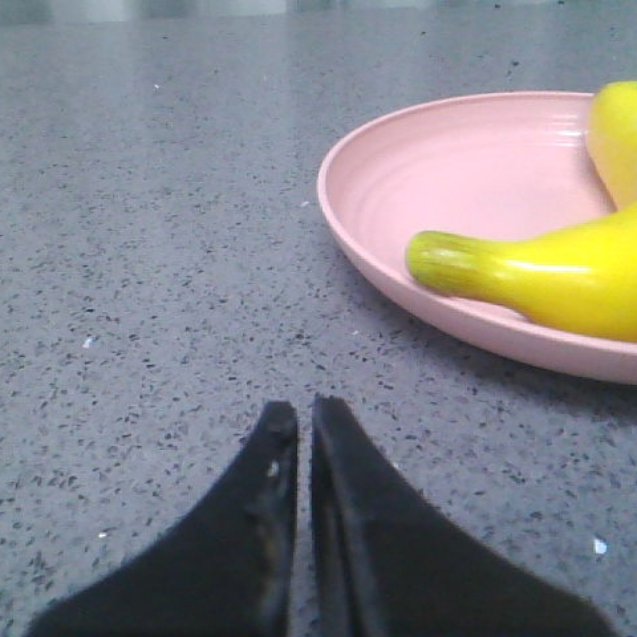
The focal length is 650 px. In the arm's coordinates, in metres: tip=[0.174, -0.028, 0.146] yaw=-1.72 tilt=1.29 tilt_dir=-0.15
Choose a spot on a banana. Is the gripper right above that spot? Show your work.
Banana: pixel (620, 254)
Going straight down, the gripper lands at: (292, 604)
Gap right in the image: about 0.086 m
Gap up in the image: about 0.075 m
Image right, in the arm's axes = (cos(yaw), sin(yaw)) = (cos(-1.72), sin(-1.72)) = (-0.149, -0.989)
Image up, in the arm's axes = (-sin(yaw), cos(yaw)) = (0.989, -0.149)
Move = gap right * image right + gap up * image up = 0.086 * (-0.149, -0.989) + 0.075 * (0.989, -0.149) = (0.061, -0.096) m
Target = tip + move = (0.174, -0.028) + (0.061, -0.096) = (0.235, -0.124) m
Length of the move = sqrt(0.061^2 + (-0.096)^2) = 0.114 m
Lined up (within 0.02 m)? 0.114 >= 0.02, so no
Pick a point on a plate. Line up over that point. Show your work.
Plate: pixel (447, 179)
Going straight down, the gripper lands at: (292, 604)
Gap right in the image: about 0.068 m
Gap up in the image: about 0.195 m
Image right, in the arm's axes = (cos(yaw), sin(yaw)) = (cos(-1.72), sin(-1.72)) = (-0.149, -0.989)
Image up, in the arm's axes = (-sin(yaw), cos(yaw)) = (0.989, -0.149)
Move = gap right * image right + gap up * image up = 0.068 * (-0.149, -0.989) + 0.195 * (0.989, -0.149) = (0.183, -0.096) m
Target = tip + move = (0.174, -0.028) + (0.183, -0.096) = (0.357, -0.124) m
Length of the move = sqrt(0.183^2 + (-0.096)^2) = 0.207 m
Lined up before the move (within 0.02 m)? 0.207 >= 0.02, so no
